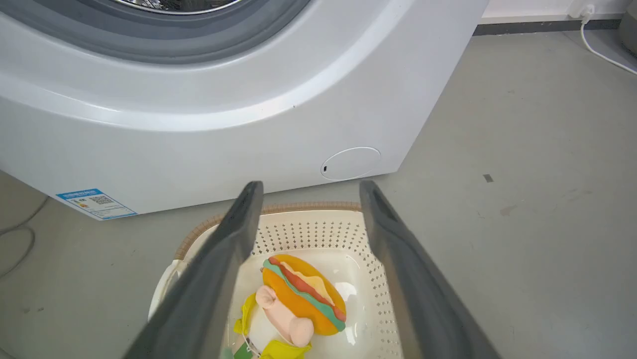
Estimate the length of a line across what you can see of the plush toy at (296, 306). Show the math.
Real span ≈ 14.7 cm
Opposite edges: (243, 306), (345, 306)
Apparent span = 345 - 243 = 102 px
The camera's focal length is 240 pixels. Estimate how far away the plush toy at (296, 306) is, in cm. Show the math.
Distance = focal length * real span / apparent span = 240 * 14.7 / 102 = 34.6 cm
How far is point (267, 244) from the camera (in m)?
0.415
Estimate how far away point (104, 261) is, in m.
0.451
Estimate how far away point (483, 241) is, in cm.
46.8
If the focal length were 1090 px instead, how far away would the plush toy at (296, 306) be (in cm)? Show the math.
Distance = focal length * real span / apparent span = 1090 * 14.7 / 102 = 157.1 cm
